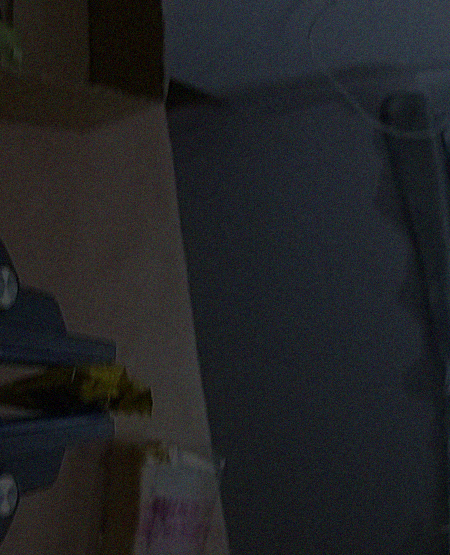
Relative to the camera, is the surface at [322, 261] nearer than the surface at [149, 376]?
No.
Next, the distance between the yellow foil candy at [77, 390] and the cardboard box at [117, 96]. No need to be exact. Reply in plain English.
My estimate is 0.22 m.
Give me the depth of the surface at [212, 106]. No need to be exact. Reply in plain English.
It's about 0.85 m away.
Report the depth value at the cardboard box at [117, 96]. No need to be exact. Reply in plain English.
Estimated at 0.27 m.
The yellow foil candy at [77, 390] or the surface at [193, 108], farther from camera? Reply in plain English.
The surface at [193, 108] sits farther back.
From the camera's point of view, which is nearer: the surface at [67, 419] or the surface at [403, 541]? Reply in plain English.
That would be the surface at [67, 419].
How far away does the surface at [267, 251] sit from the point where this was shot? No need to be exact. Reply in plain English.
I'd estimate 0.82 m.
